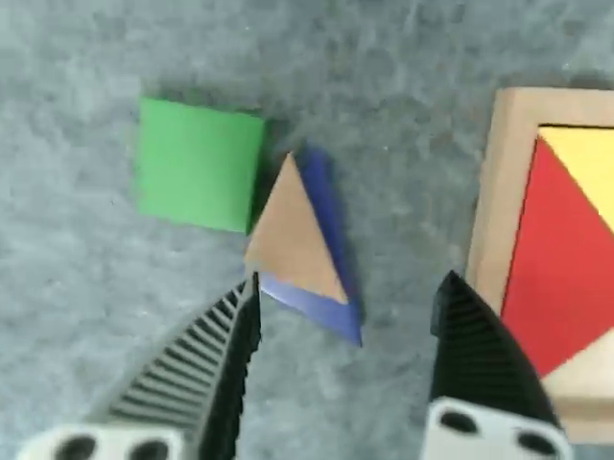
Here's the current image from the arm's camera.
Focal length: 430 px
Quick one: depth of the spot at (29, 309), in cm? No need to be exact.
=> 15
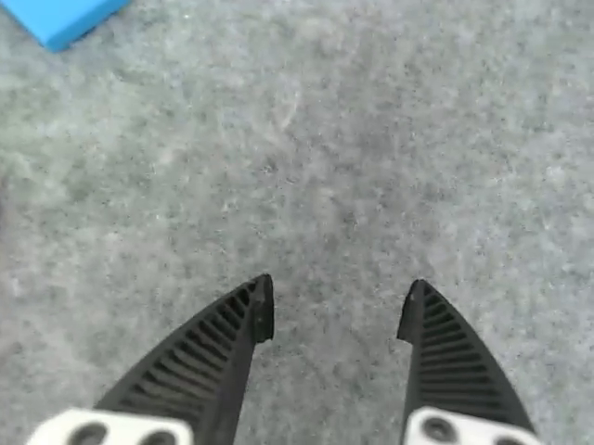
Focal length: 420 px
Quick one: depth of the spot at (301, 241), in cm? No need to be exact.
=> 15
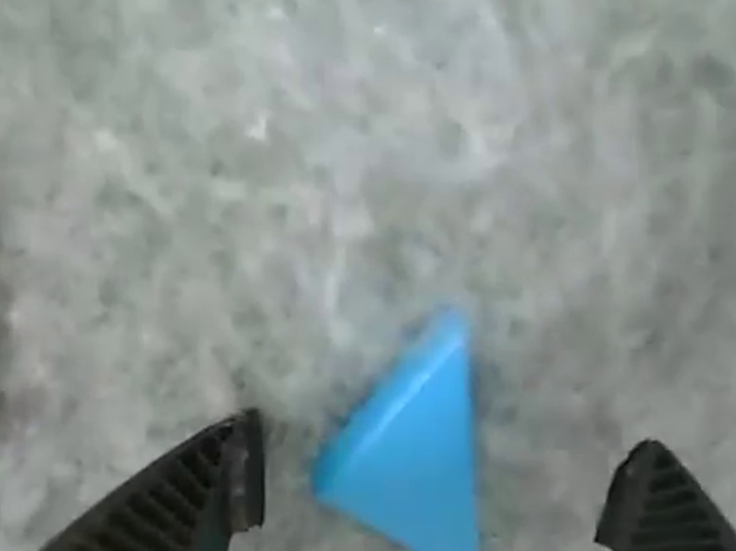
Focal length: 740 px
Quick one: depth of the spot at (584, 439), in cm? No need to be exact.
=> 13
